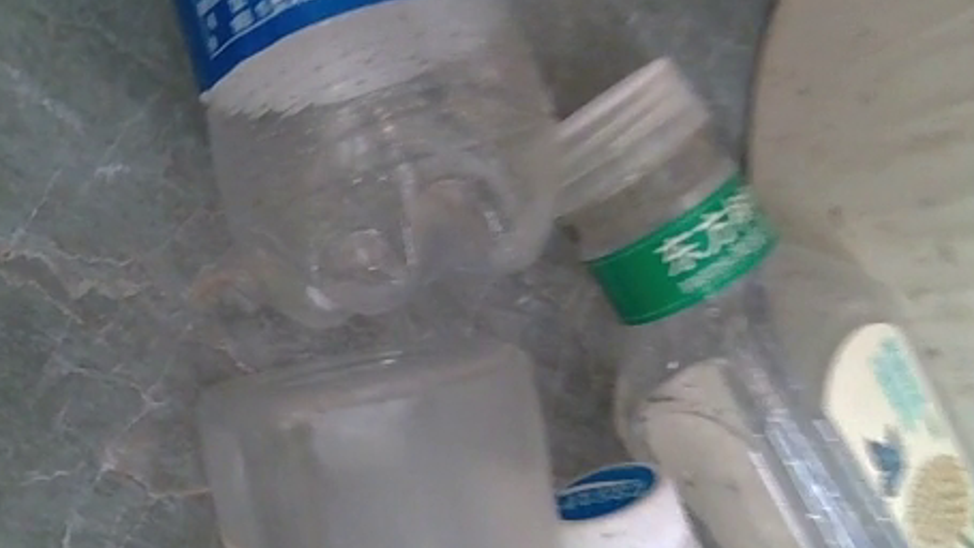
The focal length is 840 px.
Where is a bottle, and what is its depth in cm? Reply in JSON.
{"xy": [382, 127], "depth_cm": 13.5}
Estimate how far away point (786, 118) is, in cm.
22.4
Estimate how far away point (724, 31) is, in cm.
23.4
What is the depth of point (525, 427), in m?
0.153
